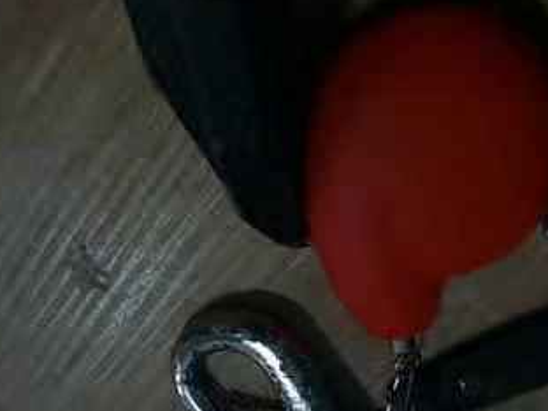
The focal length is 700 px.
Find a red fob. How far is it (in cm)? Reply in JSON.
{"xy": [436, 160], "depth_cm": 9.1}
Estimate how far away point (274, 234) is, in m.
0.108
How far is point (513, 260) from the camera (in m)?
0.120
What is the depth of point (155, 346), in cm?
12.4
